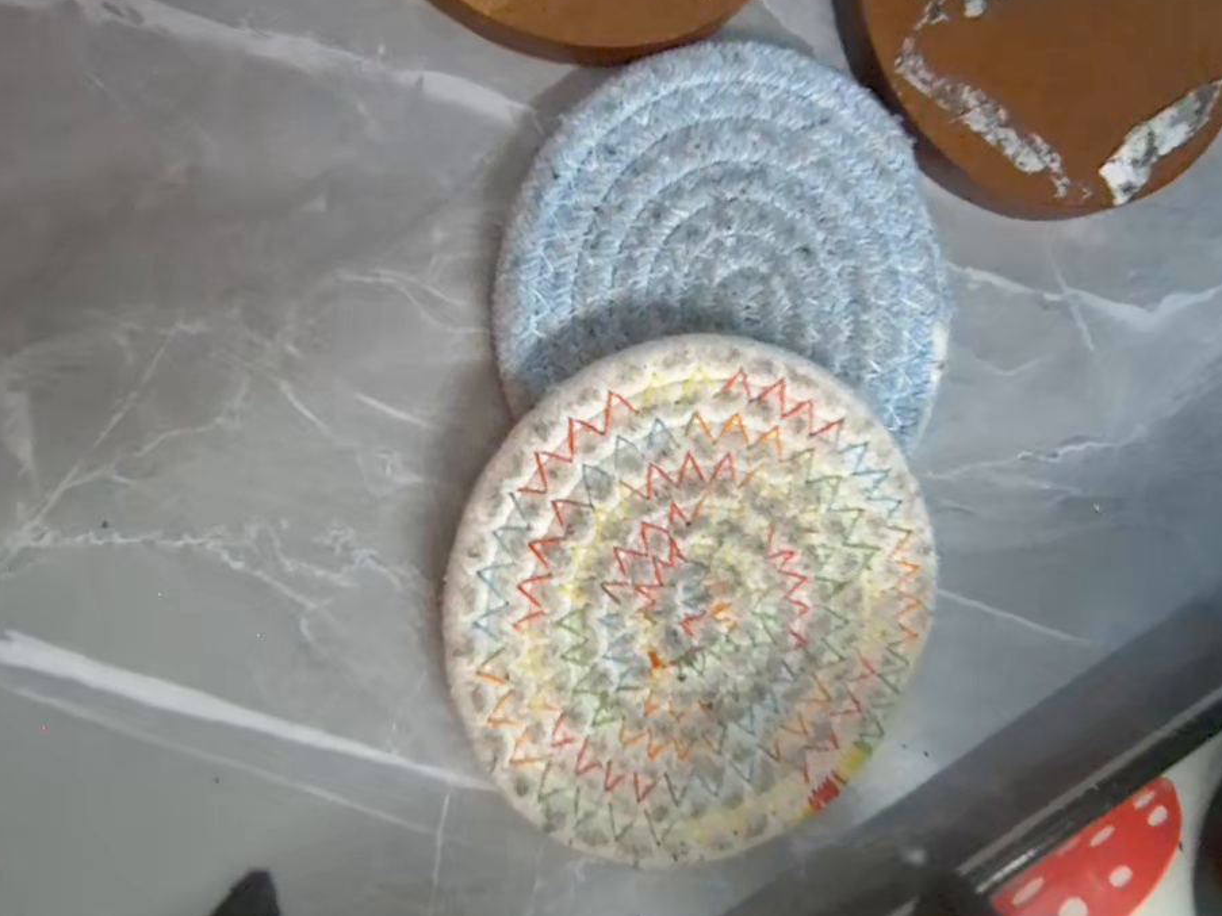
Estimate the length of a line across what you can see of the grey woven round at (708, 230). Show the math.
Real size ~ 9.9 cm
Edge pixels: (513, 207), (944, 259)
Size in pixels = sqrt((944 - 513)**2 + (259 - 207)**2) = 434 px
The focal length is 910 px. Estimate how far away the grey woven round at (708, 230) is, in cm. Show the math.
Depth = focal length * real size / size in pixels = 910 * 9.9 / 434 = 20.8 cm
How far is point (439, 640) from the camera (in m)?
0.191
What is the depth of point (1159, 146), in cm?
21.5
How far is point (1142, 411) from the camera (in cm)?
22.7
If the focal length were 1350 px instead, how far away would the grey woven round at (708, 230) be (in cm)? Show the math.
Depth = focal length * real size / size in pixels = 1350 * 9.9 / 434 = 30.8 cm
